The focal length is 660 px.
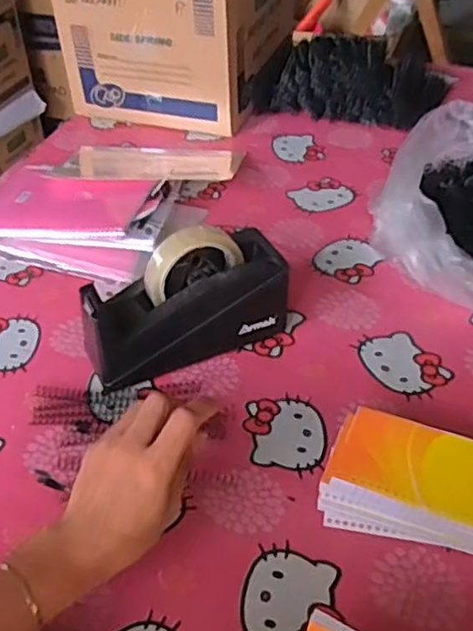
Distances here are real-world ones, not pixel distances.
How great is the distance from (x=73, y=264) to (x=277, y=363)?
0.31 metres

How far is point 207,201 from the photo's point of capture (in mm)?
910

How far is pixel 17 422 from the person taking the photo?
618 millimetres

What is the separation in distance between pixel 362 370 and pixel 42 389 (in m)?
0.32

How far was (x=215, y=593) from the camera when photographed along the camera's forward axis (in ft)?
1.62

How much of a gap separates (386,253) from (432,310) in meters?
0.10

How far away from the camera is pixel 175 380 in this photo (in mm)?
658

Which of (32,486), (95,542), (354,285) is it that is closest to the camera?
(95,542)

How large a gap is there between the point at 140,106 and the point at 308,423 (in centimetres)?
67.5

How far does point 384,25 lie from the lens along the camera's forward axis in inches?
104.05

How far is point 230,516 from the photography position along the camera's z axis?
54.2 cm

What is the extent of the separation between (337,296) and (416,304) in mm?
86

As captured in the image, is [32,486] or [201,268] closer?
[32,486]

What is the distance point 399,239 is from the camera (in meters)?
0.74

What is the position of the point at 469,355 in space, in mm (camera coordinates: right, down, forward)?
(233, 41, 675)

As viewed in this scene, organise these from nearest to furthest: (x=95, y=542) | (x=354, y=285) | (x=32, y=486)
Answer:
(x=95, y=542), (x=32, y=486), (x=354, y=285)

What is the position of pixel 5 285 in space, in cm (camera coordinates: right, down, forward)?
(-27.9, -3.6, 78.3)

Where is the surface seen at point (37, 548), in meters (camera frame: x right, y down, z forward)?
(-0.137, 0.160, 0.438)

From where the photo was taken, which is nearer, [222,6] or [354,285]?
[354,285]

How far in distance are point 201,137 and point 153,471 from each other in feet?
2.41

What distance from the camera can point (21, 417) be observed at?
62.1 cm

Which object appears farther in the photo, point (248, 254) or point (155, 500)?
point (248, 254)

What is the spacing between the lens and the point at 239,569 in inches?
19.95
